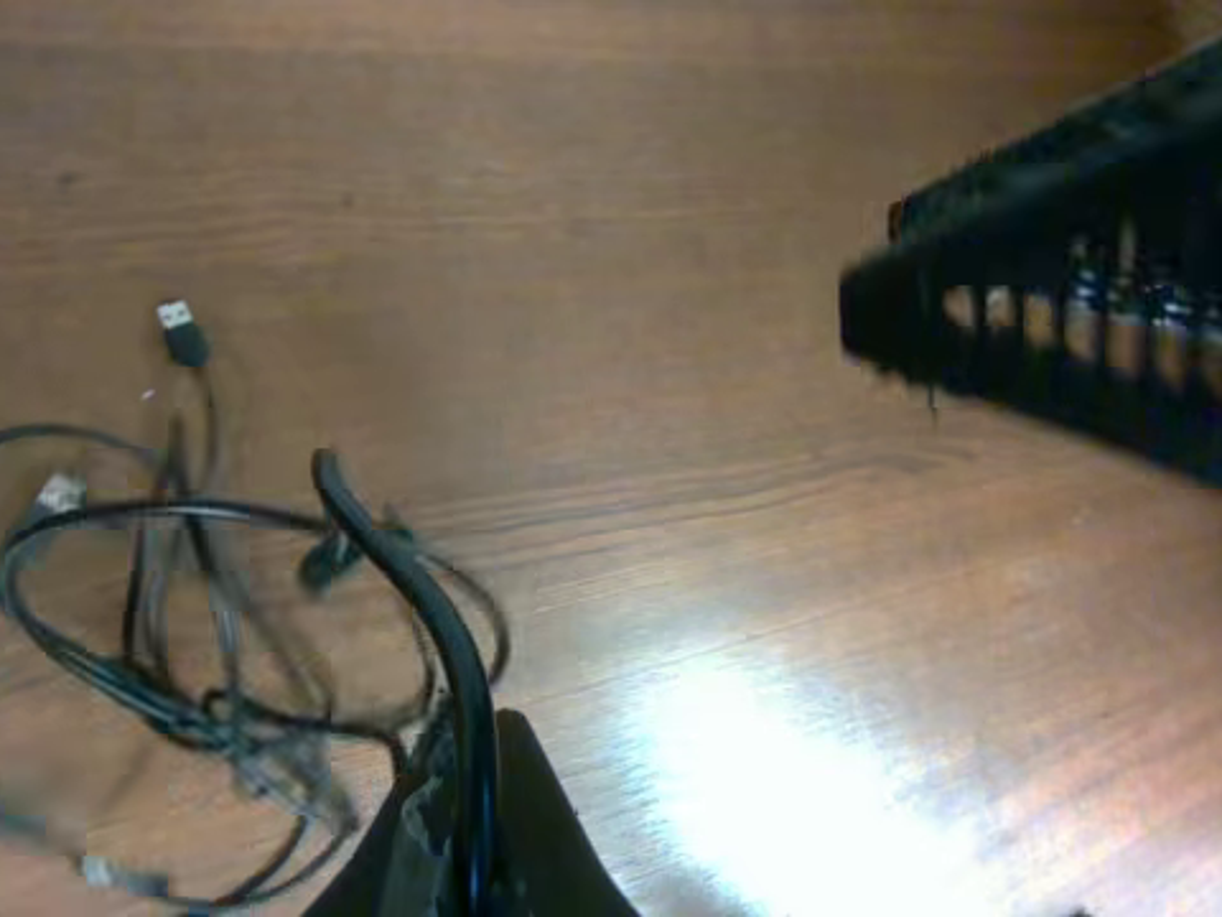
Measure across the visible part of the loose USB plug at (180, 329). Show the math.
Physical size ~ 3.0 cm
Edge pixels: (171, 301), (193, 367)
Size in pixels = sqrt((193 - 171)**2 + (367 - 301)**2) = 70 px
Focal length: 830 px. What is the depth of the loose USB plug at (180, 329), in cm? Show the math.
Distance = focal length * physical size / size in pixels = 830 * 3.0 / 70 = 35.6 cm
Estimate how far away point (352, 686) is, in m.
0.383
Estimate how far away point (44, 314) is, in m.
0.351
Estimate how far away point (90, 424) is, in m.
0.353
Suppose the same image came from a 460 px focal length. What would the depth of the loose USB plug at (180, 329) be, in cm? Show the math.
Distance = focal length * physical size / size in pixels = 460 * 3.0 / 70 = 19.7 cm
